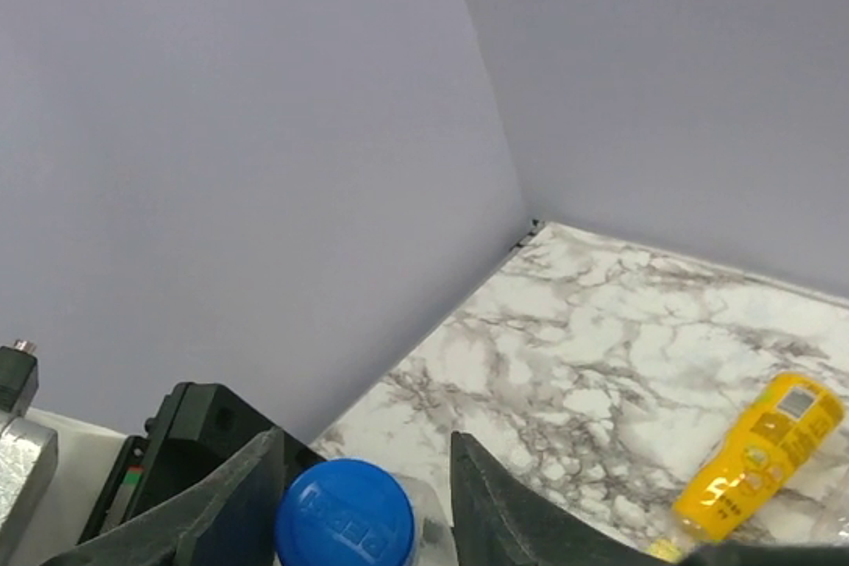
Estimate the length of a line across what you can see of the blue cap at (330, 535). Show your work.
True size ≈ 2.7 cm
Opposite edges: (277, 535), (414, 535)
Size in the image = 414 - 277 = 137 px
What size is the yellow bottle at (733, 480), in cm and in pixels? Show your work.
True size ≈ 17.9 cm
Opposite edges: (687, 532), (820, 386)
Size in the image = √((820 - 687)² + (532 - 386)²) = 197 px
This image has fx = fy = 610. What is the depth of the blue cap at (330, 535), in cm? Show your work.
Depth = focal length · true size / size in the image = 610 · 2.7 / 137 = 12.0 cm
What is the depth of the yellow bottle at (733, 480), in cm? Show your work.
Depth = focal length · true size / size in the image = 610 · 17.9 / 197 = 55.4 cm
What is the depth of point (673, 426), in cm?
65.3
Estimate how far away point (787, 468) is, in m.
0.54
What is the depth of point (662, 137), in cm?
71.2
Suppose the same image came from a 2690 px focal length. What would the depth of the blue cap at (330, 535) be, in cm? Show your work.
Depth = focal length · true size / size in the image = 2690 · 2.7 / 137 = 53.0 cm
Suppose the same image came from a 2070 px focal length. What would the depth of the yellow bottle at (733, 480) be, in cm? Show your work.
Depth = focal length · true size / size in the image = 2070 · 17.9 / 197 = 188.1 cm
